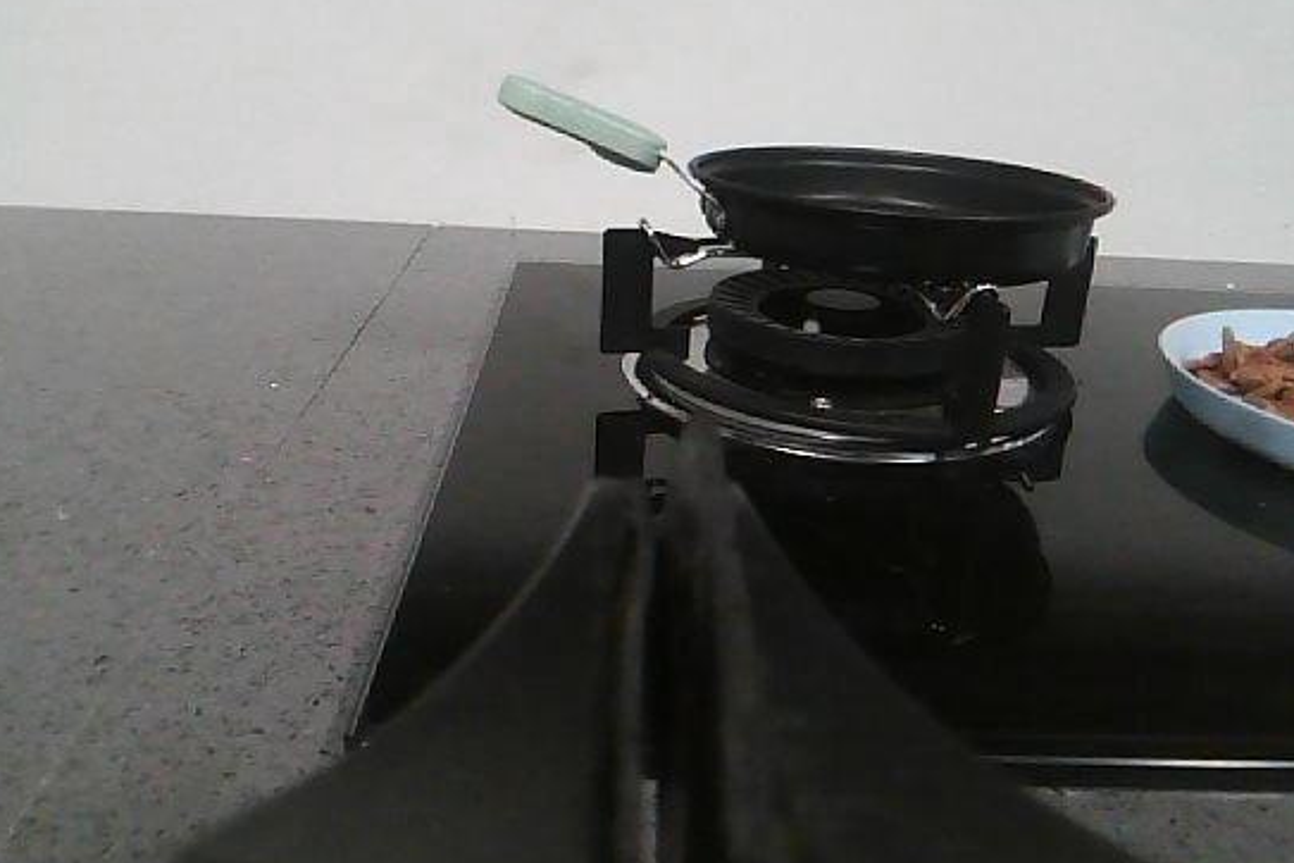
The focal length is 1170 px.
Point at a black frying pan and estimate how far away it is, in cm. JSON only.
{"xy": [916, 218], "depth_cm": 38.6}
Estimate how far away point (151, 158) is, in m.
0.715
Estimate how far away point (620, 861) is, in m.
0.067
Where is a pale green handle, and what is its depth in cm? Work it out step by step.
Position in the image: (623, 141)
Opposite edges: (502, 82), (660, 161)
Span in pixels = sqrt((660 - 502)^2 + (161 - 82)^2) = 177 px
Real span ≈ 6.3 cm
Depth = focal length * real span / span in pixels = 1170 * 6.3 / 177 = 41.6 cm
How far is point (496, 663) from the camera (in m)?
0.081
